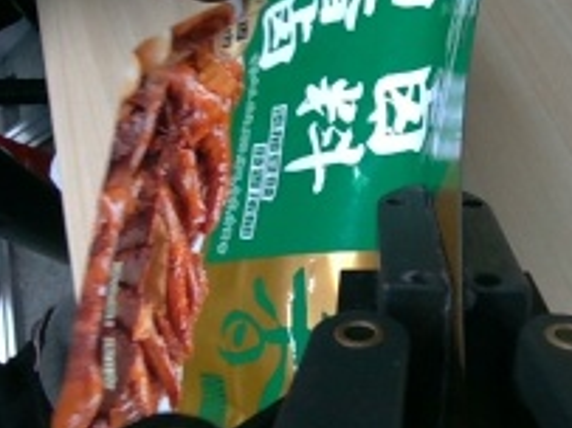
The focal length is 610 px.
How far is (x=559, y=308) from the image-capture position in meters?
0.155

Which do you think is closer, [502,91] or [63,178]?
[502,91]

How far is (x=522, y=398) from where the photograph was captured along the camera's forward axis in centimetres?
6.2

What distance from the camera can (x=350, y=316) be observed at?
7.3 cm

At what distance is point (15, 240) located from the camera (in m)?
0.488

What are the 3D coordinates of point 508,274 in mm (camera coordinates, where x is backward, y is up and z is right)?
(-77, -8, 29)

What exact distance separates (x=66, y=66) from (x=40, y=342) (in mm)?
173

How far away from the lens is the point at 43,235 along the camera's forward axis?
0.489m

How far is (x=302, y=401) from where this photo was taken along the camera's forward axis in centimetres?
6.1

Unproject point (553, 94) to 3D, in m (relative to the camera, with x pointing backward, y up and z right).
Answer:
(-0.169, 0.035, 0.078)

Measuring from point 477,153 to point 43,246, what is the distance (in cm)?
40.6

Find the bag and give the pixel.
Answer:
[333,91]

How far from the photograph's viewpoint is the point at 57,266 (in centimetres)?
131.1

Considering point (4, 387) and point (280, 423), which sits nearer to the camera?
point (280, 423)

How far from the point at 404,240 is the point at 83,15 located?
0.262m

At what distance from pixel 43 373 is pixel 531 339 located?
0.347 metres

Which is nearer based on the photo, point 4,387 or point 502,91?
point 502,91

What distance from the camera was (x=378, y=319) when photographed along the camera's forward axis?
0.237ft
